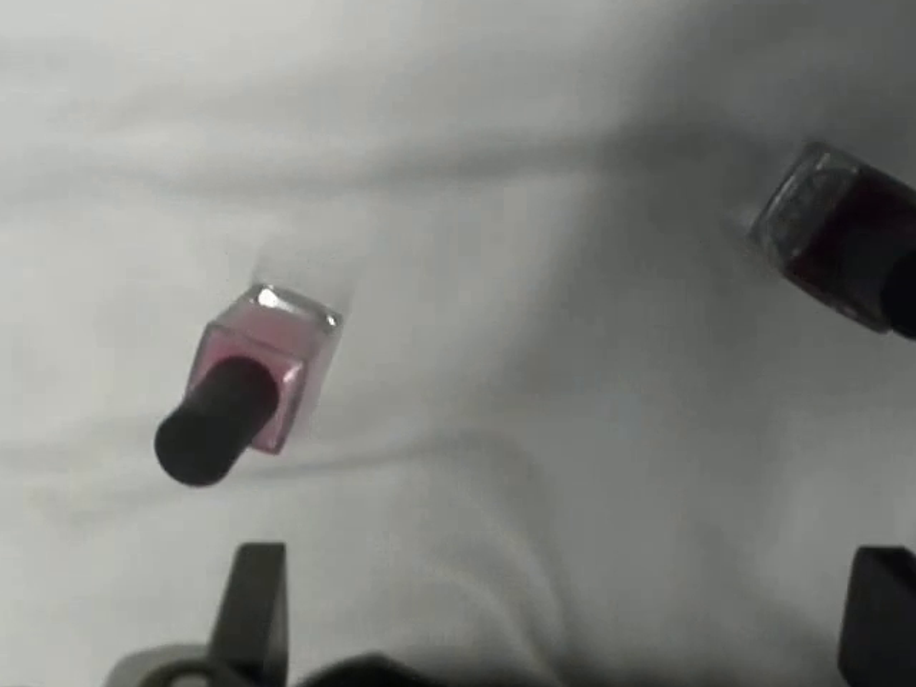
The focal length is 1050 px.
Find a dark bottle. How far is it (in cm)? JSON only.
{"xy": [860, 241], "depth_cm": 20.0}
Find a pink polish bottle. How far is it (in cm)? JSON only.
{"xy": [262, 364], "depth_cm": 25.3}
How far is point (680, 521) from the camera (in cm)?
28.6
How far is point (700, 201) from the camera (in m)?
0.26
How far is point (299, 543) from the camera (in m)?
0.31
